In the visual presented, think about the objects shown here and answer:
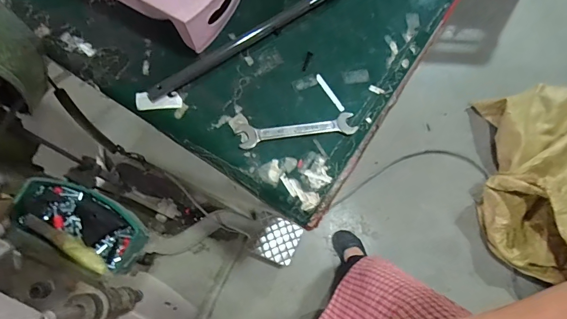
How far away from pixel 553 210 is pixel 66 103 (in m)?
1.409

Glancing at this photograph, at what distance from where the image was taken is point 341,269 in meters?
1.263

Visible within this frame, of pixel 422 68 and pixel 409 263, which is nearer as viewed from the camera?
pixel 409 263

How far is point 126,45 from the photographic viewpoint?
1.908 ft

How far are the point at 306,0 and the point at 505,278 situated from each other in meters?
1.190

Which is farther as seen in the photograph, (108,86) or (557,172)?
(557,172)

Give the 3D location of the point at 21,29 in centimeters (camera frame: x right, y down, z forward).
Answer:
(-35.1, -17.5, 48.8)

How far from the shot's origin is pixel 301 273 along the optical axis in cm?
125.8

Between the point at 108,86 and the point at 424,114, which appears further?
the point at 424,114

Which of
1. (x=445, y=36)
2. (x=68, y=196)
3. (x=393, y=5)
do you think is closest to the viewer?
(x=68, y=196)

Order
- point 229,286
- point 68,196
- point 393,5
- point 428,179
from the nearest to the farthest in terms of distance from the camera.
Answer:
point 68,196 < point 393,5 < point 229,286 < point 428,179

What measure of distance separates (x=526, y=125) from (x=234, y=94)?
120.9 centimetres

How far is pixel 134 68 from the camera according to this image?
57.1 cm

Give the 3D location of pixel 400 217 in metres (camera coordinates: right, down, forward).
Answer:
(0.431, 0.213, 1.335)

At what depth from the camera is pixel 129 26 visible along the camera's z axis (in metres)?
0.592

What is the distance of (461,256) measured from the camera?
4.243 feet

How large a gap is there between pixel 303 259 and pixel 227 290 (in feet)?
0.917

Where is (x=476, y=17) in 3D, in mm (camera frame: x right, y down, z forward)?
(822, -606, 1553)

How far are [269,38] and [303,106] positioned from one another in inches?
5.11

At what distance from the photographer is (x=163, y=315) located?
117.1 cm

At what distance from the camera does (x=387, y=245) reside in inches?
50.91

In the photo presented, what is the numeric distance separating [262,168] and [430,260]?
1.013m

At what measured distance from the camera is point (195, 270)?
119.0cm
